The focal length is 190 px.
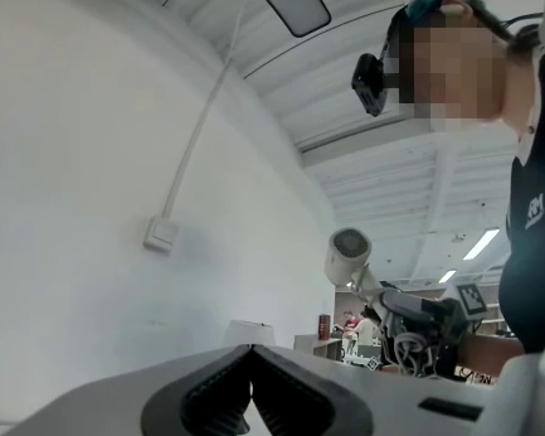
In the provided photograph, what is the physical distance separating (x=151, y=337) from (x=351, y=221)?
2.722m

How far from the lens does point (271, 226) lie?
108.9 cm

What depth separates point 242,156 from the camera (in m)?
0.988

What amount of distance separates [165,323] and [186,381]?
0.558 metres

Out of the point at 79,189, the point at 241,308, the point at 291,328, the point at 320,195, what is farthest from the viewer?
the point at 320,195

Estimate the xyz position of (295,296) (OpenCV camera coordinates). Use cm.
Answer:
(15.7, 51.2, 117.9)

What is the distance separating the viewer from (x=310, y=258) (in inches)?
59.14

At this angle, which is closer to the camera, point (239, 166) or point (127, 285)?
point (127, 285)

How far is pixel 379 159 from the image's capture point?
67.74 inches

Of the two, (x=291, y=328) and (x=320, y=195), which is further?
(x=320, y=195)

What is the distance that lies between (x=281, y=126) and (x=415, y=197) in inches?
69.58

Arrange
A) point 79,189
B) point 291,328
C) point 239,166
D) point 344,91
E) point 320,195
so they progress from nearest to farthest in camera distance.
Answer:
1. point 79,189
2. point 239,166
3. point 291,328
4. point 344,91
5. point 320,195

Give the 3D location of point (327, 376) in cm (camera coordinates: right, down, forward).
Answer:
(2.6, 6.6, 6.3)

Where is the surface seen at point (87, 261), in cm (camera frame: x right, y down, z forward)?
(-45.3, 8.8, 33.4)

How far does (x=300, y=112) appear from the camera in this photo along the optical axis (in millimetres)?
1444

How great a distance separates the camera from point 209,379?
5.9 cm

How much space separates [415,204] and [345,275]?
8.236 ft

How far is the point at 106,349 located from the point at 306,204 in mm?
1577

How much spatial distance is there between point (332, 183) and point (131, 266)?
80.26 inches

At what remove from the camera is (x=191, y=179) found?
68.1cm

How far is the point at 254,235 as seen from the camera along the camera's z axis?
93.9 cm

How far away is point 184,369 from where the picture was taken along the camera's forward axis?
63mm

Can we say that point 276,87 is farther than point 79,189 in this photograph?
Yes
